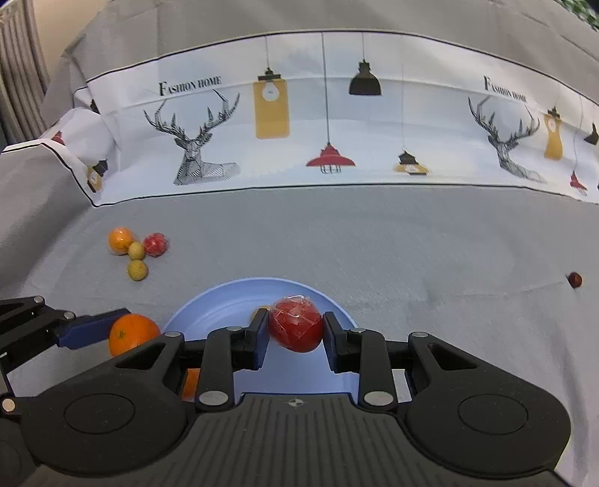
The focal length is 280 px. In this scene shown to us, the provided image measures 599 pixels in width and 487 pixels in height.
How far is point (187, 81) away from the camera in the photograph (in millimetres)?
432

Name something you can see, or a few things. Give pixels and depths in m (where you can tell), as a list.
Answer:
- printed white cloth band [337, 124]
- small dark red fruit [575, 279]
- red wrapped fruit [155, 244]: 0.333 m
- plate [210, 306]: 0.272 m

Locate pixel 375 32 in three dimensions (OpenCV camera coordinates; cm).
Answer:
(13.4, -37.7, 35.7)

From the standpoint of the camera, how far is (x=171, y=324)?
0.819 feet

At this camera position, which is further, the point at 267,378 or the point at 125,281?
the point at 125,281

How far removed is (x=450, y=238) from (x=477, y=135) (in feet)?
0.93

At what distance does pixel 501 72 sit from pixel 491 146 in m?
0.16

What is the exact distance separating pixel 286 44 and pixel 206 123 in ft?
0.69

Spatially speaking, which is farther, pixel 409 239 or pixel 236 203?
pixel 236 203

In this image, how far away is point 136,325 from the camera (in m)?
0.15

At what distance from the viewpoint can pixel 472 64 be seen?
0.35 m

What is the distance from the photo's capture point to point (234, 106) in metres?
0.46

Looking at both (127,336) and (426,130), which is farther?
(426,130)

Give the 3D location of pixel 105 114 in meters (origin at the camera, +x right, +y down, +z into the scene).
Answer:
(-0.394, -0.281, 0.423)

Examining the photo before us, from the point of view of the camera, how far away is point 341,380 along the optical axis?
222mm

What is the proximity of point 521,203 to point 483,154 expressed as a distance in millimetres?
137

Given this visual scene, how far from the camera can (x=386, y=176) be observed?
1.374 ft

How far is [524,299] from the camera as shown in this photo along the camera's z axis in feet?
0.81
